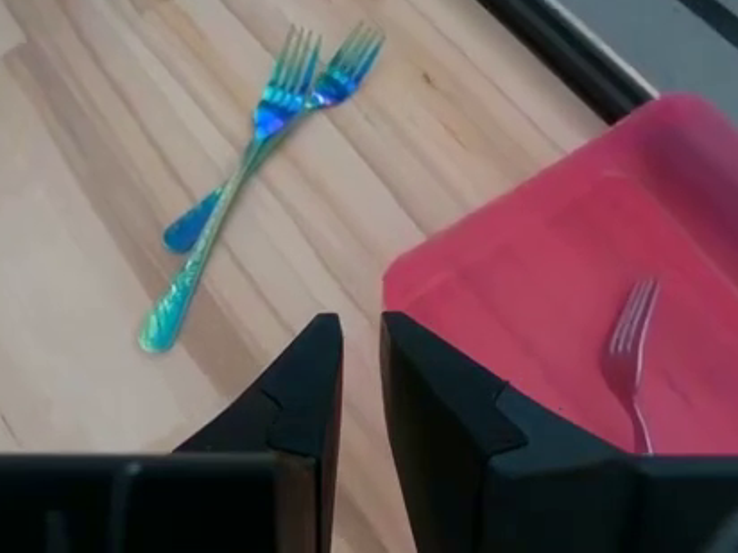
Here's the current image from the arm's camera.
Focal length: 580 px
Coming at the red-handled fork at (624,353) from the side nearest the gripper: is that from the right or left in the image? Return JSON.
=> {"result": "left"}
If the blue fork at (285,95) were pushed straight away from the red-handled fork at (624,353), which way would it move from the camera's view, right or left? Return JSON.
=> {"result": "left"}
